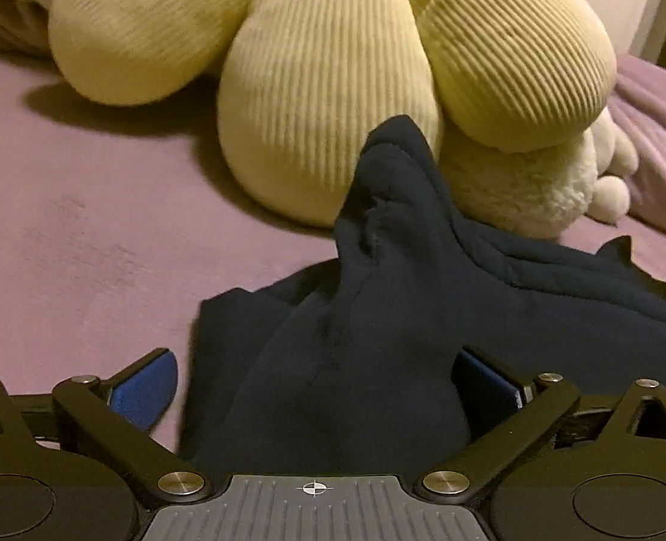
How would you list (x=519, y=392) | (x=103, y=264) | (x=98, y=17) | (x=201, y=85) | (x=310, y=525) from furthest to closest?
(x=201, y=85), (x=98, y=17), (x=103, y=264), (x=519, y=392), (x=310, y=525)

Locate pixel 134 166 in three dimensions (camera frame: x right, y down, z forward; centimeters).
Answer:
(-12.5, -6.5, 26.0)

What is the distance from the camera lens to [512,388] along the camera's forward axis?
0.346 ft

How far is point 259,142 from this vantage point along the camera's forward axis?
25.6cm

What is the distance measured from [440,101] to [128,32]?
21.0 cm

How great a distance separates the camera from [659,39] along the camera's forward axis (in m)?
2.501

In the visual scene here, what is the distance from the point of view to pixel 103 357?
0.149 metres

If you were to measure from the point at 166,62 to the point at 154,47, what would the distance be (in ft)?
0.047

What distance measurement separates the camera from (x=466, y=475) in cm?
6.6

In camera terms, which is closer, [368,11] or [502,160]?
[368,11]

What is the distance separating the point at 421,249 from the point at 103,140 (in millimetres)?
233

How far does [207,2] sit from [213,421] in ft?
0.847

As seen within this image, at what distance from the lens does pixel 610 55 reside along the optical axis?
24.8 centimetres

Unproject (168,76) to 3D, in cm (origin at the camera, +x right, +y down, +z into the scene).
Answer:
(-11.3, -13.3, 27.6)

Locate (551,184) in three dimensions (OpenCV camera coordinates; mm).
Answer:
(153, -58, 285)

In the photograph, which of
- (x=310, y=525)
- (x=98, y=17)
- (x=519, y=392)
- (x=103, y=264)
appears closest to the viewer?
(x=310, y=525)

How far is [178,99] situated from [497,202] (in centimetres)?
26.9

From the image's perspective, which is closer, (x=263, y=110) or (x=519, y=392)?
(x=519, y=392)

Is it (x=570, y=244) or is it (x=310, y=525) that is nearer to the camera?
(x=310, y=525)

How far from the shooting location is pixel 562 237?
35.9cm

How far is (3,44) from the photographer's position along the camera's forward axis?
1.185 feet

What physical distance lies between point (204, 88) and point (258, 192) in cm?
14.2

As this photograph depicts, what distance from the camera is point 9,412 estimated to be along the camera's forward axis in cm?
7.1
